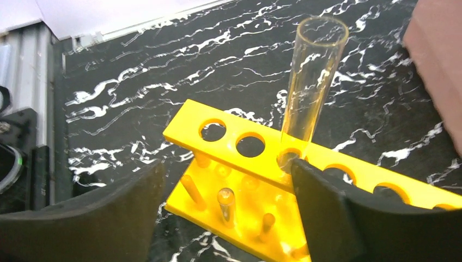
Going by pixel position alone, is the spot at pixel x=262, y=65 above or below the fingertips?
Above.
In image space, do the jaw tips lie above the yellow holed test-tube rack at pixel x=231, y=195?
Yes.
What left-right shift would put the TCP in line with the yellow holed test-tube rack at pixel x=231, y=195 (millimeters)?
Right: 2mm.
